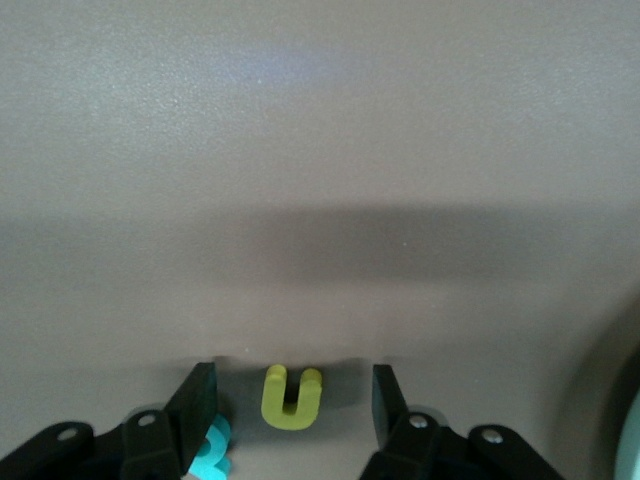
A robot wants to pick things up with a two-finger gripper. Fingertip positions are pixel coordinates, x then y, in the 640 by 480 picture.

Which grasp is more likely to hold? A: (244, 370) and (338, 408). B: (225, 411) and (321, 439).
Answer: A

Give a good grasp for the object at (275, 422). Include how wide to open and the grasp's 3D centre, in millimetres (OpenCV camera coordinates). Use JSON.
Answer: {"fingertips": [[237, 391], [344, 397]], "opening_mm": 44, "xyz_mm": [-13, 63, 160]}

